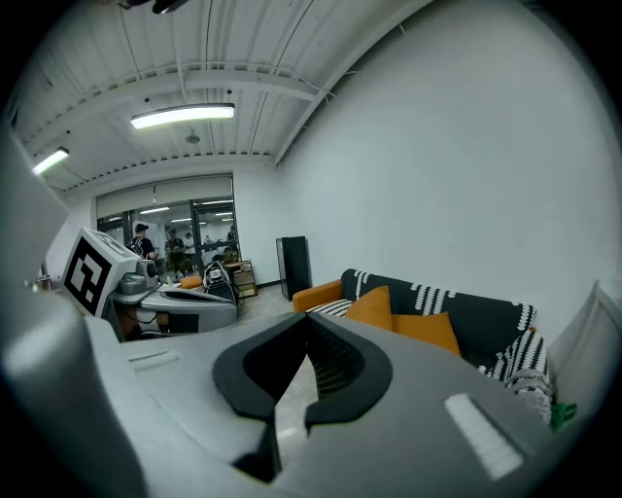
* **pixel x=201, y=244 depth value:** 264.3 centimeters
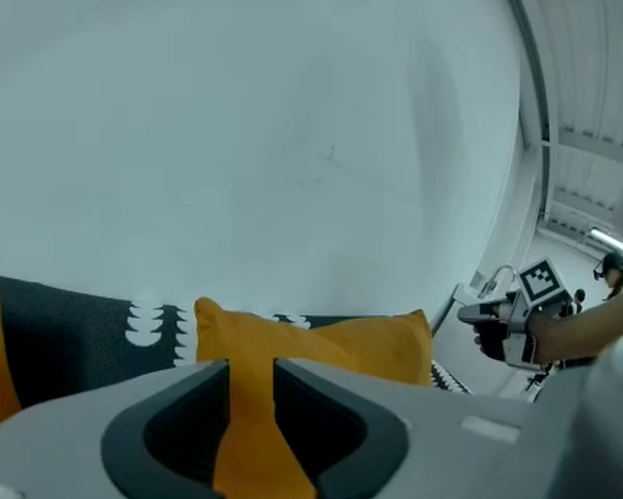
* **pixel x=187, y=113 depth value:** 20.1 centimeters
